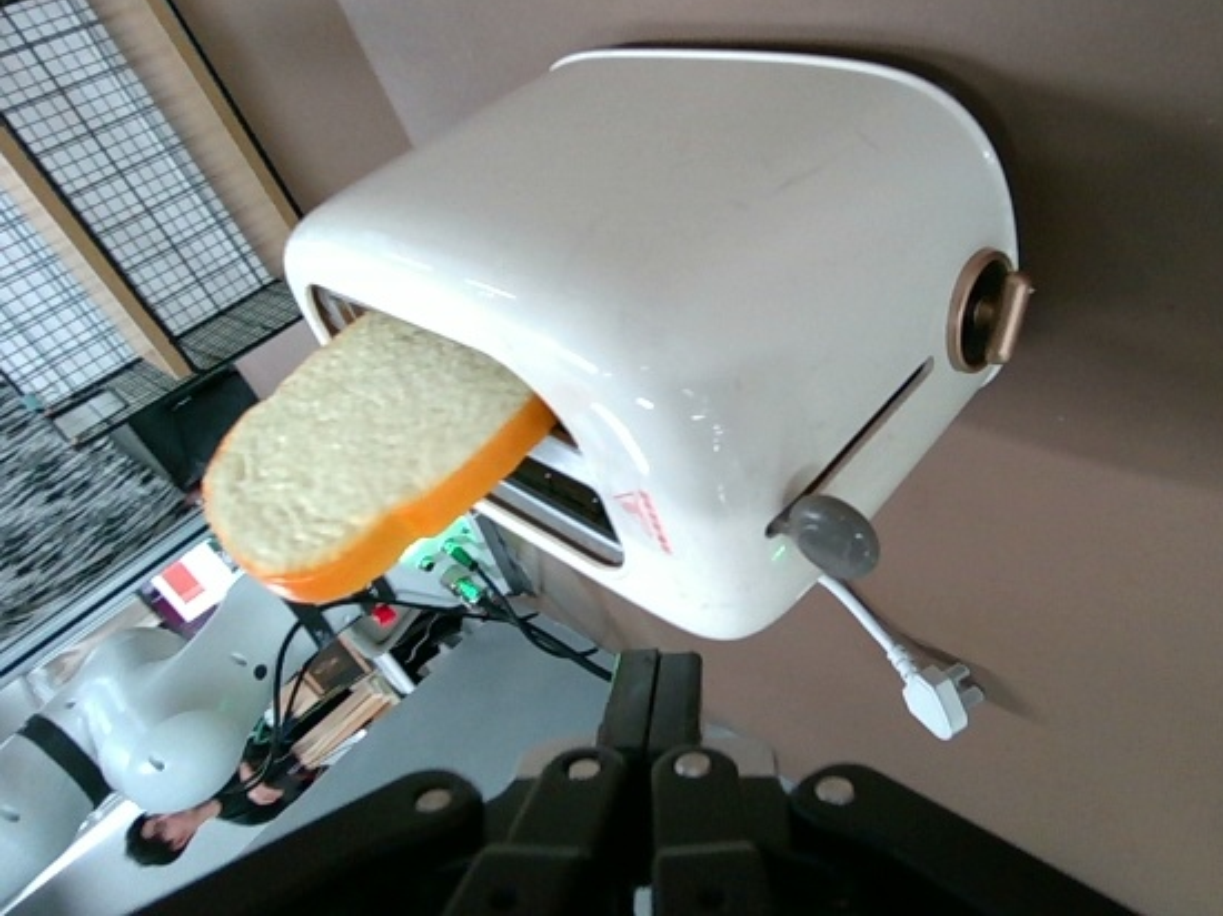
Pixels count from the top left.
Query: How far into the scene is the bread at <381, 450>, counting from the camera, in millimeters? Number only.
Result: 252
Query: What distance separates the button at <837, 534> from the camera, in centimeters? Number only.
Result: 20.3
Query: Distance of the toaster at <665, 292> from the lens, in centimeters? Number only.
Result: 20.7
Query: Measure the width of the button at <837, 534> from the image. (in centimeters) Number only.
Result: 2.5
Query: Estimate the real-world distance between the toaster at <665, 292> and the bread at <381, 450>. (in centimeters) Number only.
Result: 10.7
